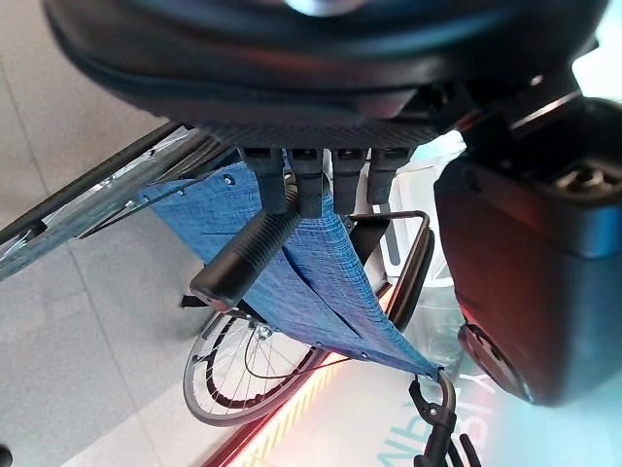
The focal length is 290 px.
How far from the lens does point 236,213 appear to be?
1.090 feet

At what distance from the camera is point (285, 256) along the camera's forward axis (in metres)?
0.35

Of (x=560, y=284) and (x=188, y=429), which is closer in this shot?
(x=560, y=284)

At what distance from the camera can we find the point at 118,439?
2.468 ft

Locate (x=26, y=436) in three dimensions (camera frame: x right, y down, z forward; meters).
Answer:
(-0.645, 0.417, 0.614)

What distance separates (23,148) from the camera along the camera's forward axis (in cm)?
62.8

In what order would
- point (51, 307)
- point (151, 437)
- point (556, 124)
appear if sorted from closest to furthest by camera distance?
1. point (556, 124)
2. point (51, 307)
3. point (151, 437)

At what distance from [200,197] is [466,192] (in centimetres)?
34.3

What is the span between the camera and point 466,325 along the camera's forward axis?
91mm

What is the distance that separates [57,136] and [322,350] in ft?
2.56

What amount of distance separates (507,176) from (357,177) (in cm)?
7.7

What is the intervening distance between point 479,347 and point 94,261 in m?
0.90

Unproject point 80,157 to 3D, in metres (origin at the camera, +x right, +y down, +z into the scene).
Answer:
(-0.590, -0.207, 0.708)

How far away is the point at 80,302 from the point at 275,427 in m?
0.80

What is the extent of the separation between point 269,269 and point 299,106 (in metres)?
0.36

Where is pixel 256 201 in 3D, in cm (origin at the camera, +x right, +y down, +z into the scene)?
(-6.9, -4.1, 29.4)

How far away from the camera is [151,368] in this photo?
2.715 feet

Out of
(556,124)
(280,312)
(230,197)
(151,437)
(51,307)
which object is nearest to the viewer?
(556,124)

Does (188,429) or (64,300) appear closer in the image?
(64,300)

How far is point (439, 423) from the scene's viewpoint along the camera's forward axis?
1.378 feet

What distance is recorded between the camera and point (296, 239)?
1.003 feet

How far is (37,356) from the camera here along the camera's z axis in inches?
25.25

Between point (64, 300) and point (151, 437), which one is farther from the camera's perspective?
point (151, 437)
